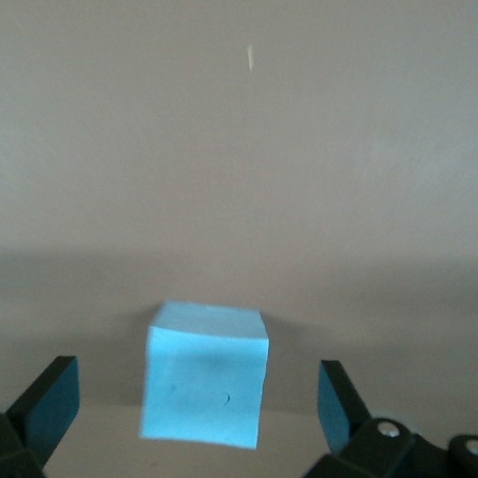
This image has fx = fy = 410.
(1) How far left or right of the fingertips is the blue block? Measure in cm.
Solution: Just about 0.2 centimetres right.
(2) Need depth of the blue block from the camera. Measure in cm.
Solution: Roughly 18.1 centimetres from the viewpoint.
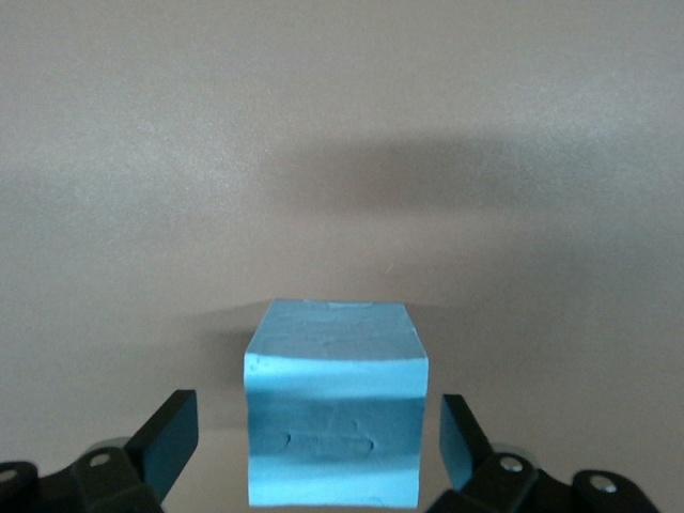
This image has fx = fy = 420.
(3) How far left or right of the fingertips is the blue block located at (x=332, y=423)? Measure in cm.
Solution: Just about 0.6 centimetres right.
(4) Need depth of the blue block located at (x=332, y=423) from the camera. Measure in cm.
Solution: Roughly 13.2 centimetres from the viewpoint.
